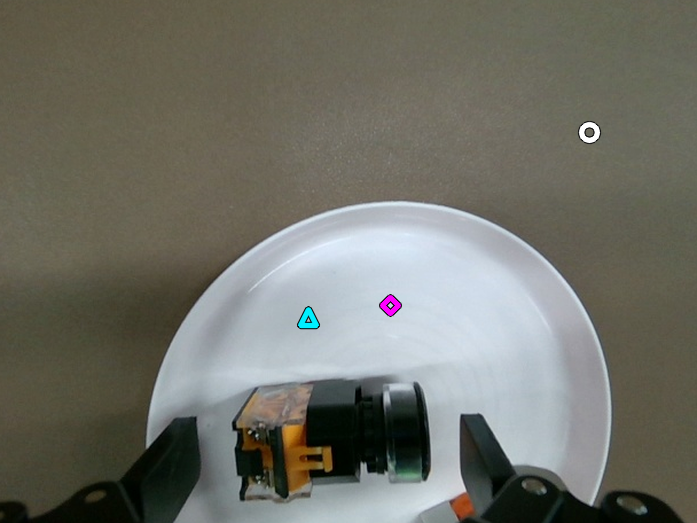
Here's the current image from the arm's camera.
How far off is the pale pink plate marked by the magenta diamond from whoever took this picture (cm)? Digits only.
18.3
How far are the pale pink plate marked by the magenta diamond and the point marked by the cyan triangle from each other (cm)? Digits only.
3.4
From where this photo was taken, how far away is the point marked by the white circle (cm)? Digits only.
19.2
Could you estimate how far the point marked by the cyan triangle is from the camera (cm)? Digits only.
17.9
